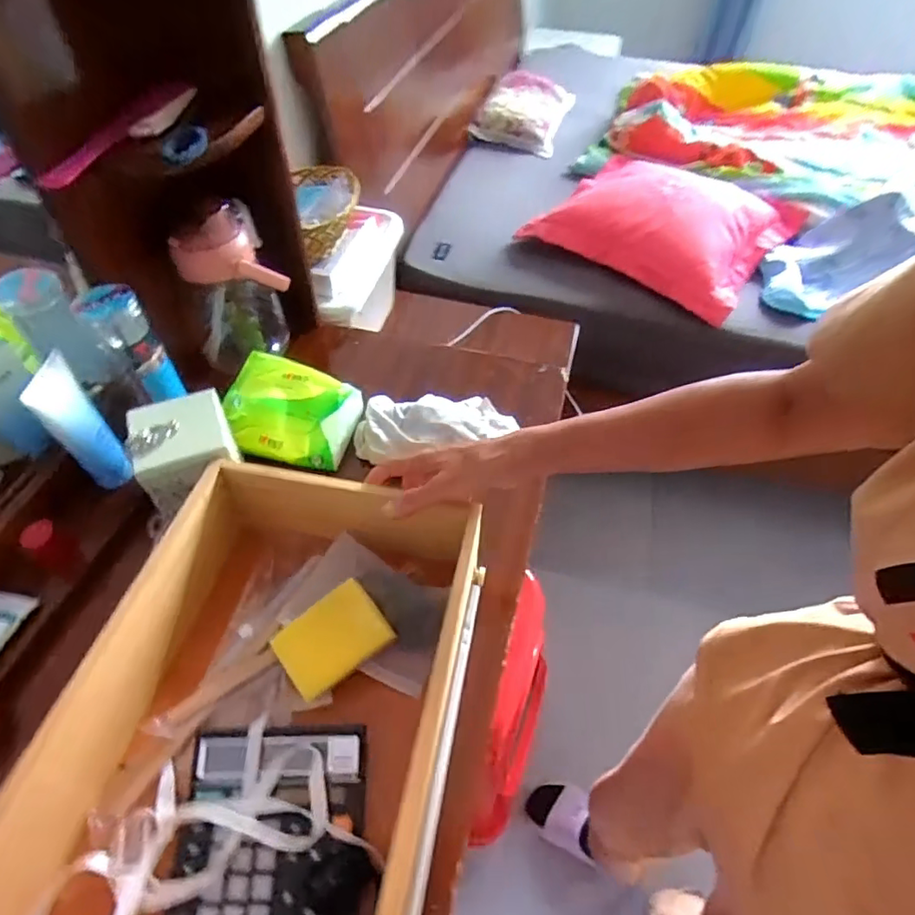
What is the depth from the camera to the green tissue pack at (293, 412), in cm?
63.8
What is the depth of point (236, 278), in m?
0.623
